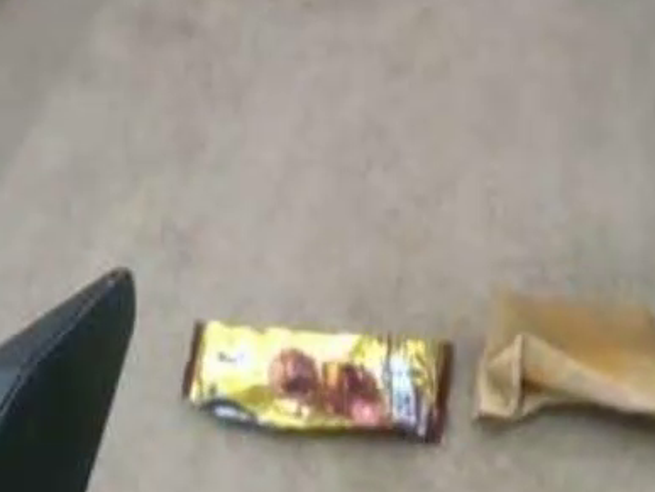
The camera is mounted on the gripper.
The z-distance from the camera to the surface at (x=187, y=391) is 26.0 inches.
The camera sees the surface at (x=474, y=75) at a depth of 35.5 inches.
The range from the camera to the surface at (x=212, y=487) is 24.1 inches.
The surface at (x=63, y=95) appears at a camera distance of 39.7 inches.
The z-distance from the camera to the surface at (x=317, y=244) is 30.0 inches.
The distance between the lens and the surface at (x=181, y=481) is 24.5 inches.
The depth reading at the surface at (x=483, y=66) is 35.8 inches.
